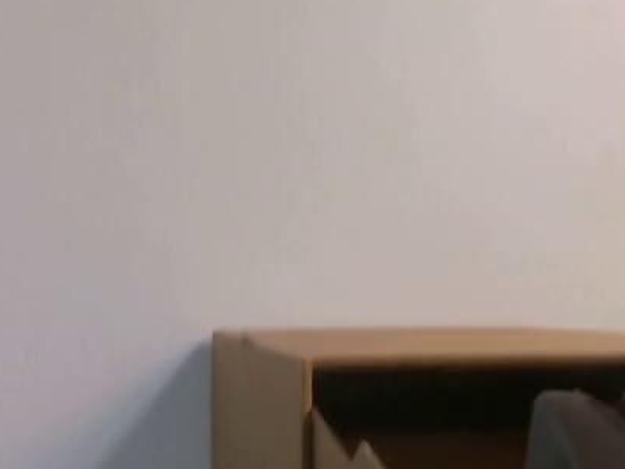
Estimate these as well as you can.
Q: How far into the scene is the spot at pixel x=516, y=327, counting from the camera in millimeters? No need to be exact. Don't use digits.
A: eight hundred twenty-three millimetres
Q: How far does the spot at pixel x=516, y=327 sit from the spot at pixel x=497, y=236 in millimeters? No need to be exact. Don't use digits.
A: eighty millimetres
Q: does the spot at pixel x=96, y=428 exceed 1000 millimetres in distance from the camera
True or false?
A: false
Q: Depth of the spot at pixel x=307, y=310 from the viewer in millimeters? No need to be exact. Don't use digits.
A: seven hundred eighty-nine millimetres
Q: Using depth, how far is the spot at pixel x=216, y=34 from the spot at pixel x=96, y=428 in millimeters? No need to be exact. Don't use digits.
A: three hundred forty millimetres
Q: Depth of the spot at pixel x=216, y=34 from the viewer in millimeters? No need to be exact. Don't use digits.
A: seven hundred eighty-seven millimetres
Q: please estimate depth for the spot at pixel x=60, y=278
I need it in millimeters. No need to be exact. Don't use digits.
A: seven hundred forty-two millimetres
